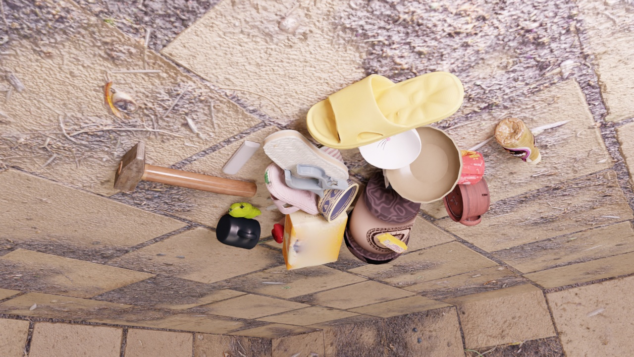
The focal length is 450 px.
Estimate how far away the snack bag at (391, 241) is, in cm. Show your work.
Opposite edges: (377, 234), (404, 251)
Physical size parallel to the image plane: about 7.3 cm
Size in the image = sqrt((404 - 377)^2 + (251 - 234)^2) = 32 px
Distance from the camera = focal length * physical size / size in the image = 450 * 7.3 / 32 = 102.7 cm
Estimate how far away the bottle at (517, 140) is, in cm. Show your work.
Opposite edges: (500, 121), (539, 161)
Physical size parallel to the image plane: about 11.5 cm
Size in the image = sqrt((539 - 500)^2 + (161 - 121)^2) = 56 px
Distance from the camera = focal length * physical size / size in the image = 450 * 11.5 / 56 = 92.4 cm
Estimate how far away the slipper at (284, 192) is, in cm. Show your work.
Opposite edges: (264, 173), (317, 213)
Physical size parallel to the image plane: about 15.1 cm
Size in the image = sqrt((317 - 264)^2 + (213 - 173)^2) = 66 px
Distance from the camera = focal length * physical size / size in the image = 450 * 15.1 / 66 = 103.0 cm
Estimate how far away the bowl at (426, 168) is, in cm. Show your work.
Opposite edges: (449, 136), (401, 197)
Physical size parallel to the image plane: about 15.4 cm
Size in the image = sqrt((449 - 401)^2 + (197 - 136)^2) = 78 px
Distance from the camera = focal length * physical size / size in the image = 450 * 15.4 / 78 = 88.8 cm
